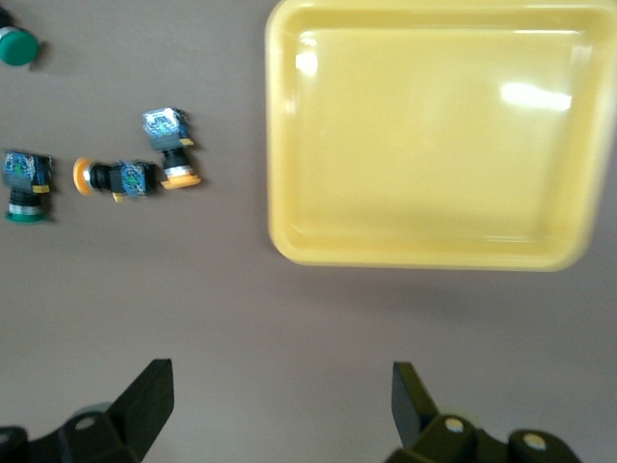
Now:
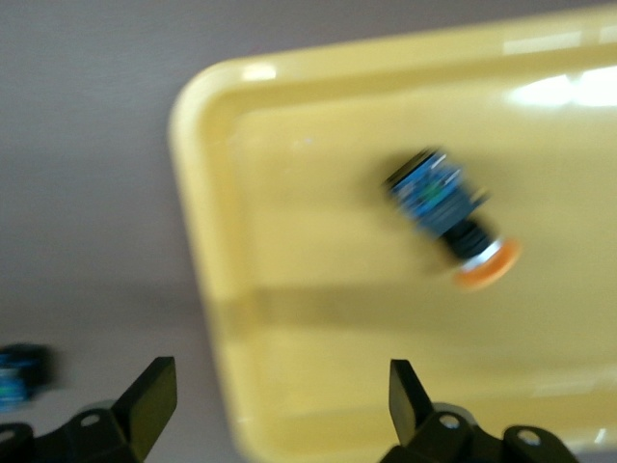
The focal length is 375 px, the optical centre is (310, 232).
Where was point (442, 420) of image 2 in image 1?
on the gripper
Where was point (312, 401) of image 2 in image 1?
[310, 225]
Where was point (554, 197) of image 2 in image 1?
[474, 107]
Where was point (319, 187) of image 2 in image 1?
[336, 81]
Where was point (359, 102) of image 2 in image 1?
[366, 32]
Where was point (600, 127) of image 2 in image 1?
[503, 68]
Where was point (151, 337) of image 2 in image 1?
[217, 165]
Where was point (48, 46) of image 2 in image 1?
out of view
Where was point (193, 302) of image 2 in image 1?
[247, 145]
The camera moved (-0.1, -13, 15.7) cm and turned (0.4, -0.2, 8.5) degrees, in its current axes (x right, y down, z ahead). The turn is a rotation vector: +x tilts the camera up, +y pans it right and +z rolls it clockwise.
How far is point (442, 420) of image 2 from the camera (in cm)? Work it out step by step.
Match in image 1: it moves with the camera, so can't triangulate
Estimated depth ≈ 10.6 cm
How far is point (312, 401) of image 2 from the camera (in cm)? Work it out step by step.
Match in image 1: (310, 225)
Lens distortion: small
With the camera's turn undone = (310, 225) rotated by (-0.4, 0.2, -8.5) degrees = (310, 228)
Shift in y = 228 - 401 = -173 px
Pixels from centre = 228 - 232 = -4 px
Depth = (focal length · move down - pixels from centre · move ahead) / shift = (375 · (-13) - (-4) · 15.7) / (-173) = (-4875 - (-62.8)) / (-173) = -4812.2 / (-173) = 27.8 cm
